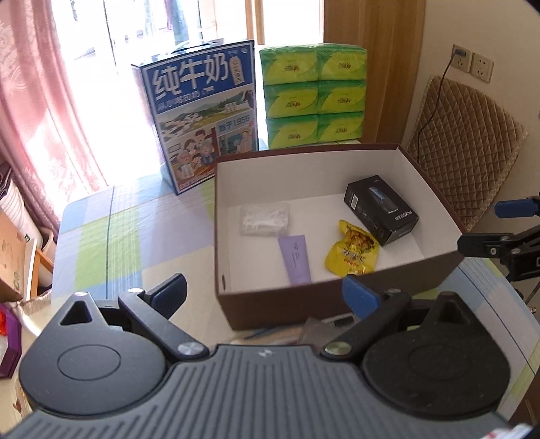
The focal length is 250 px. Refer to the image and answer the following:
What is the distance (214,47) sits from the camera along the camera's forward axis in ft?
1.21

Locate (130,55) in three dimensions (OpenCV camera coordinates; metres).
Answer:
(-0.802, -0.954, 1.119)

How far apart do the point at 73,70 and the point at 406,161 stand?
144.9 cm

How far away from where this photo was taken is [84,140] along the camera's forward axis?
3.539 ft

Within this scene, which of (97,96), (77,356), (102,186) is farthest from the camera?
(102,186)

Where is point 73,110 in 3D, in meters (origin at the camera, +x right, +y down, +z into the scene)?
(-0.998, -0.546, 0.939)

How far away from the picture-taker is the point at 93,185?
4.146 feet

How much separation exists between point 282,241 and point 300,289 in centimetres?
18.0

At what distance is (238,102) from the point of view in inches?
18.70

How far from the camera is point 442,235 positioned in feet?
1.08

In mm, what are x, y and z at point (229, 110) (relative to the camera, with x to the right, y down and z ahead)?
(-72, -212, 474)

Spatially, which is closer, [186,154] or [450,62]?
[186,154]

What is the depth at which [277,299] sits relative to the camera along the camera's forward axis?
251mm

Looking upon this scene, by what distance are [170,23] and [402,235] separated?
198.1 centimetres

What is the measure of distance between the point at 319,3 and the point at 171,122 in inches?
19.33

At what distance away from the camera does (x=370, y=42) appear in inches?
23.11

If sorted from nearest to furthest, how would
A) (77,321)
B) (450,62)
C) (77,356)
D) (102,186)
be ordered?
1. (77,356)
2. (77,321)
3. (450,62)
4. (102,186)

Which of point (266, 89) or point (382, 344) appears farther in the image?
point (266, 89)

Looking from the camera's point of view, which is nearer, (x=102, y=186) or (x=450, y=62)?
(x=450, y=62)

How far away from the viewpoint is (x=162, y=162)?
0.46 metres

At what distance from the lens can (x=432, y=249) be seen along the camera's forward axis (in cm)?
35.7

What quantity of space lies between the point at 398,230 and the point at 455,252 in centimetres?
12.8

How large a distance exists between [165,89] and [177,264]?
0.975 feet
